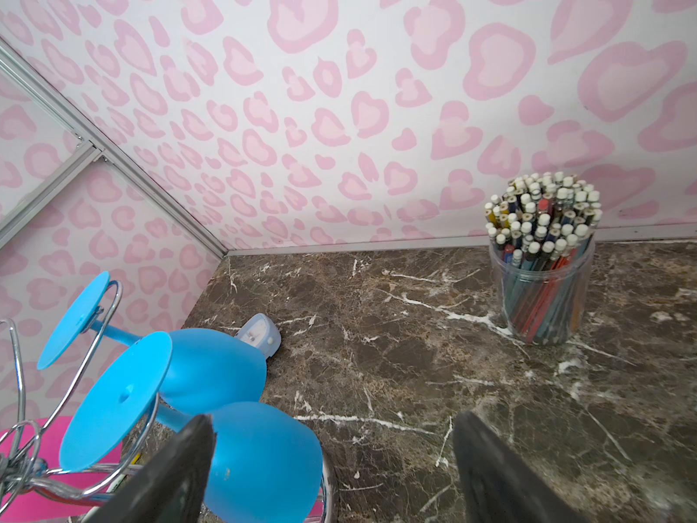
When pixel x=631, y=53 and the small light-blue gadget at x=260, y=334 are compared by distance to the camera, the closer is pixel x=631, y=53.
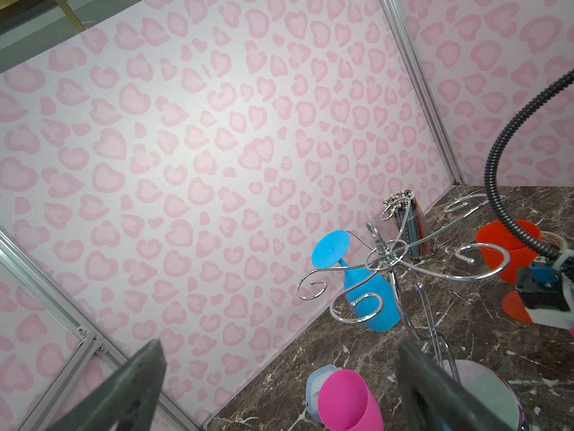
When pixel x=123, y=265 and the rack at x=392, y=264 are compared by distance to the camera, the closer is the rack at x=392, y=264.
